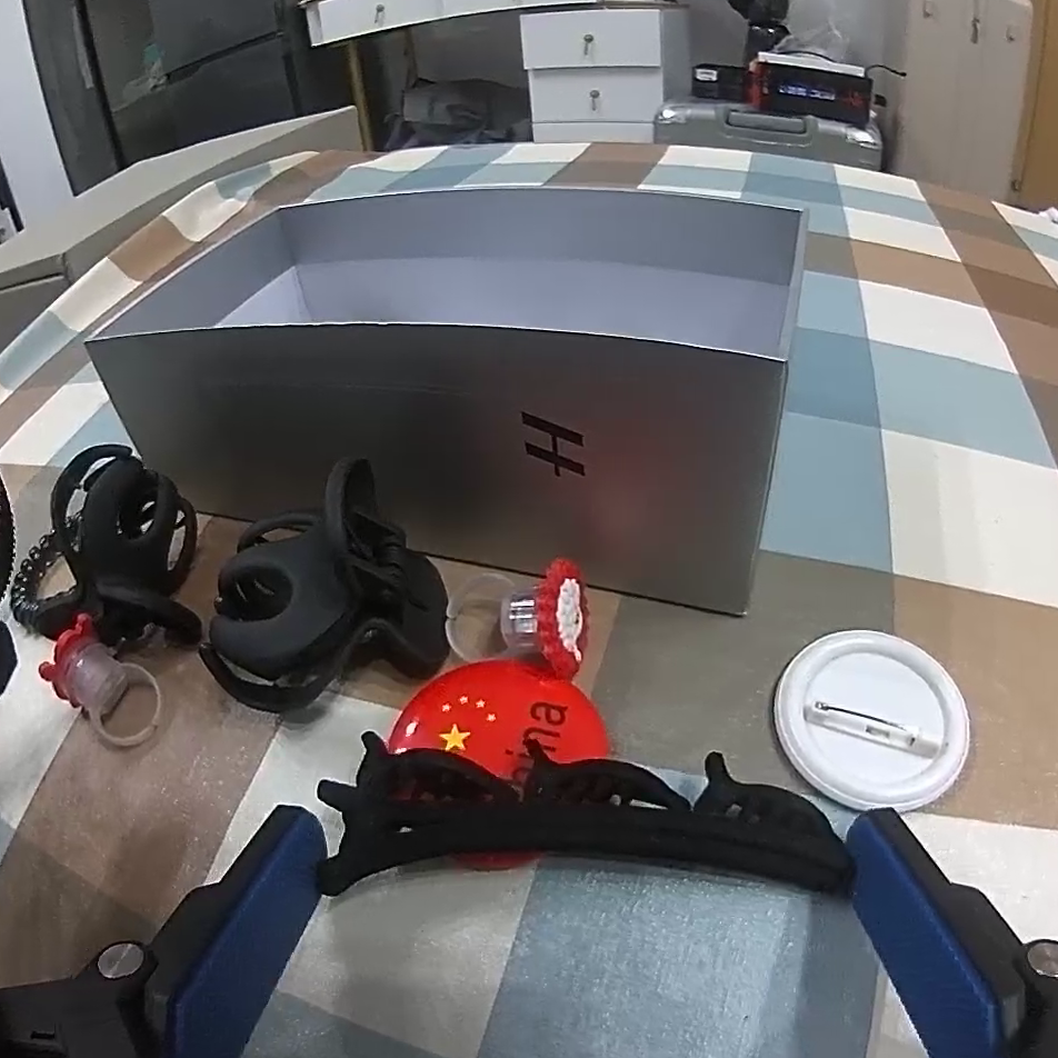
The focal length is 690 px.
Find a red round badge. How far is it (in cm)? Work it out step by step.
Pixel: (480, 710)
Edge pixels: (417, 693), (607, 751)
Span in pixels = √((607 - 417)² + (751 - 693)²) = 199 px
Actual span ≈ 3.9 cm
Depth = focal length × actual span / span in pixels = 690 × 3.9 / 199 = 13.5 cm
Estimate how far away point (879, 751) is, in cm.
12.4
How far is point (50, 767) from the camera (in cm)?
13.1
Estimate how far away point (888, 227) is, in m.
0.322
